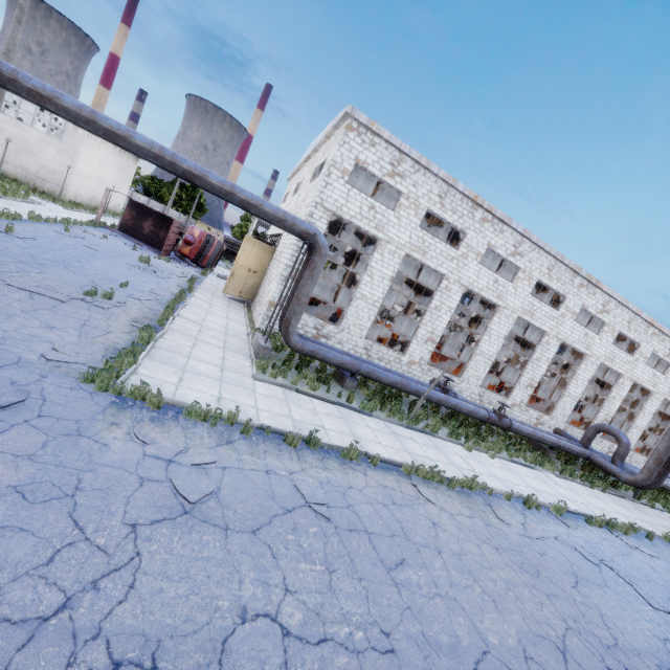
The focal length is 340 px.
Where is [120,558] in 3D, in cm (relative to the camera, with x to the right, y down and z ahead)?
(-239, 250, 374)

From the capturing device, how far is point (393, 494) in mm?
7695

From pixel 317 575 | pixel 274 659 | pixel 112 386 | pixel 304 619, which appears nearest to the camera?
pixel 274 659

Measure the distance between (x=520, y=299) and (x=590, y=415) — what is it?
45.3 ft

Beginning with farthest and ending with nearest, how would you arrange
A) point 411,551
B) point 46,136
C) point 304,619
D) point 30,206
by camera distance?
point 46,136, point 30,206, point 411,551, point 304,619

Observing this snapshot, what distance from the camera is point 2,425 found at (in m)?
4.71

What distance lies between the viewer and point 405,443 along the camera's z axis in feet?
36.9

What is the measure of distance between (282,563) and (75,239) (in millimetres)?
21219

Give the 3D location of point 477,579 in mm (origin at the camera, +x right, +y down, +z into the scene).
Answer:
(2631, 4501, 6168)

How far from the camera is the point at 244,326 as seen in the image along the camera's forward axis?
55.3 feet

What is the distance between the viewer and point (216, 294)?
21.5 metres

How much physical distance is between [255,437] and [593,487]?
1840cm

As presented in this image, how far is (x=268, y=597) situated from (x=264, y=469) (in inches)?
98.4

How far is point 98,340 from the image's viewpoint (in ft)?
26.9

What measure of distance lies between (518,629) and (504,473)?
326 inches

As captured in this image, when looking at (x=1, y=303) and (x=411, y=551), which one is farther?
(x=1, y=303)

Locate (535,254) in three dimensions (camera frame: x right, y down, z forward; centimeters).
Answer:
(1217, -486, 2034)

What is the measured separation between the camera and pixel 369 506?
6832 millimetres

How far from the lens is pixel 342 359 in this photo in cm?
1374

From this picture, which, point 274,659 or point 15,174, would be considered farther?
point 15,174

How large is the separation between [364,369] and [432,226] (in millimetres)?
14830

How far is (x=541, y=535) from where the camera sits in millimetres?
8992

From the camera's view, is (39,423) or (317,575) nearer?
(317,575)
